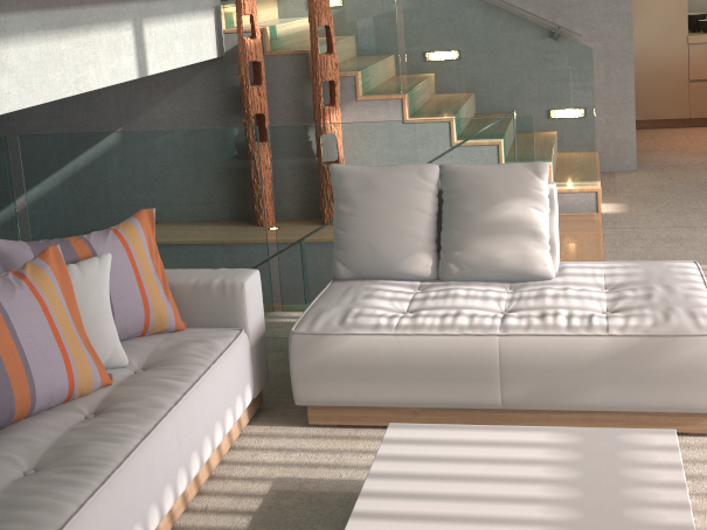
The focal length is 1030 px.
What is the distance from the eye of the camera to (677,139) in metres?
9.43

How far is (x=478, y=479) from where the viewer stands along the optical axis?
3040 millimetres

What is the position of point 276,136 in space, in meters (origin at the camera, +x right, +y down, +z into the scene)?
(-0.39, -0.65, 5.16)

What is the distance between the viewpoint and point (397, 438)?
333 centimetres

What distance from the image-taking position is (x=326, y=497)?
3525 millimetres

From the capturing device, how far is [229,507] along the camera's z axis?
11.5 feet

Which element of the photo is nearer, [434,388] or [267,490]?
[267,490]

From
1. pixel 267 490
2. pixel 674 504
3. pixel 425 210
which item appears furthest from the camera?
pixel 425 210

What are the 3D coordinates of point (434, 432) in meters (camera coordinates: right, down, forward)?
(0.26, 0.53, 3.35)

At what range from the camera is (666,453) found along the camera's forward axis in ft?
10.2

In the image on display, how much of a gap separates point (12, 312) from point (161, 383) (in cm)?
54

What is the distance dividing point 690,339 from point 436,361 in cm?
89

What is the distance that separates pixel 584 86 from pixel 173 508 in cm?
448

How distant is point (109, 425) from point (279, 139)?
230 cm

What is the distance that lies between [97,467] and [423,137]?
259 cm

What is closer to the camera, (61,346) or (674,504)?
(674,504)

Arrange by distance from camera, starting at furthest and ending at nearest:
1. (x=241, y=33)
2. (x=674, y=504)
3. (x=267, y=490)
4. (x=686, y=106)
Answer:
(x=686, y=106), (x=241, y=33), (x=267, y=490), (x=674, y=504)

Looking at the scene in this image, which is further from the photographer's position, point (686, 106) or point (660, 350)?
point (686, 106)

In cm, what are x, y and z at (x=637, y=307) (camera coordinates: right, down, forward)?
(106, 16, 388)

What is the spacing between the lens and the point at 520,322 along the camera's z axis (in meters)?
3.81

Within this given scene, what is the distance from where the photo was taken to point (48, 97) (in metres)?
4.87

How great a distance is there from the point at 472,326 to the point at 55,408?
1.47 metres

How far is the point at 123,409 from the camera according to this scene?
3322 millimetres
